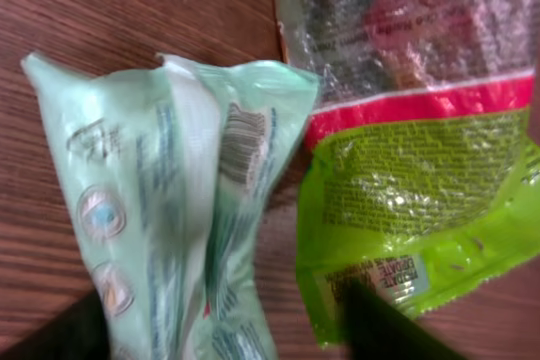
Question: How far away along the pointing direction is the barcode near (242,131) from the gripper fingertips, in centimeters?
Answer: approx. 1.6 centimeters

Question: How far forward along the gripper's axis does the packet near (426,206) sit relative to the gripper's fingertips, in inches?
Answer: approx. 0.8 inches

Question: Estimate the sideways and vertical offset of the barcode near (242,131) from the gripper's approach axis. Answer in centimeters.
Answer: 0.4 centimeters to the right, 4.5 centimeters up

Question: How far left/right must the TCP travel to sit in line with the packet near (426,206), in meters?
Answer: 0.065 meters to the right

